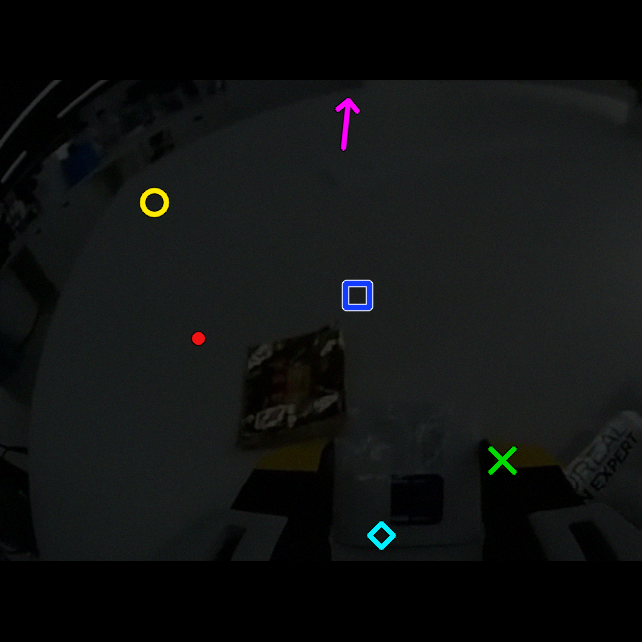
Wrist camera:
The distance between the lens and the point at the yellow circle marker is 423 mm.
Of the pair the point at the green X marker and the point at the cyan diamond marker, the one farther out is the point at the cyan diamond marker.
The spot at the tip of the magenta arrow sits 561 mm from the camera.
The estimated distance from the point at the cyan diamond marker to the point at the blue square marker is 135 mm.
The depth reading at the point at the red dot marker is 201 mm.
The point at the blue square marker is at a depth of 187 mm.
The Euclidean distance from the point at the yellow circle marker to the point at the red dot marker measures 359 mm.
